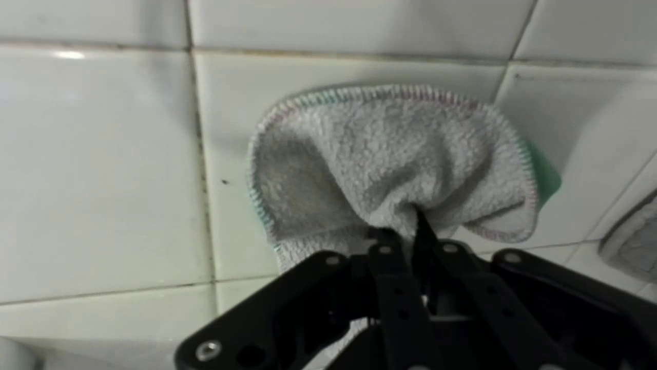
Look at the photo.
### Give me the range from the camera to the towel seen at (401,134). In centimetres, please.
I'd say 14.0 centimetres.

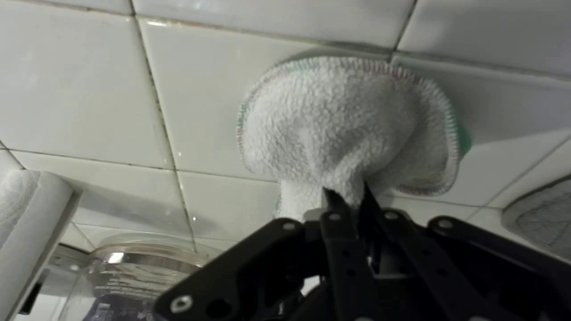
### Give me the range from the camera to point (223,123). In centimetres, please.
I'd say 18.4 centimetres.

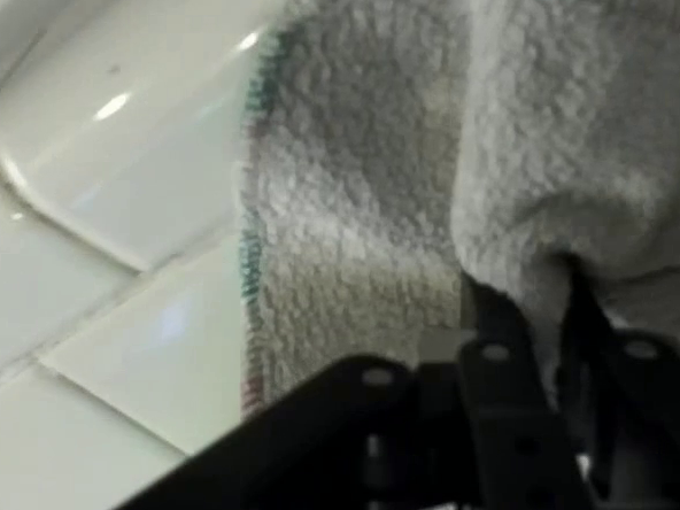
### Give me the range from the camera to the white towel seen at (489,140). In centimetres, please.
I'd say 14.0 centimetres.

